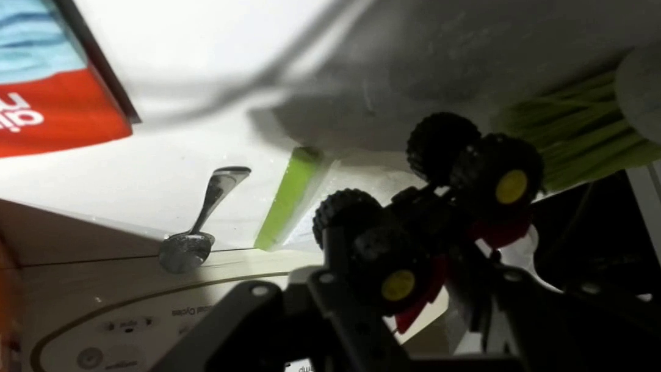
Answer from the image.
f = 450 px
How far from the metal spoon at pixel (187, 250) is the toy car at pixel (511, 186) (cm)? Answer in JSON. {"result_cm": 25.4}
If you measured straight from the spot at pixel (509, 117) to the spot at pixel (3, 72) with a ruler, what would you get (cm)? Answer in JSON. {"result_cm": 19.0}
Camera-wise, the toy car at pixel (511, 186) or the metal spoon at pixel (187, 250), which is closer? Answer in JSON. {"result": "toy car"}
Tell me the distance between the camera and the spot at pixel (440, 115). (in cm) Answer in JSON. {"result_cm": 18.0}
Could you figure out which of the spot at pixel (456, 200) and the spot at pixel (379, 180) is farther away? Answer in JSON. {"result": "spot at pixel (379, 180)"}
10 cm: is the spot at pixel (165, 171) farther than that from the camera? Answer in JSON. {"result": true}
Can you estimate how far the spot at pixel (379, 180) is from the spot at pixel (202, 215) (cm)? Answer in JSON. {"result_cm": 11.4}
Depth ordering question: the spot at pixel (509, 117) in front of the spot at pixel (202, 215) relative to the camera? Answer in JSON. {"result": true}
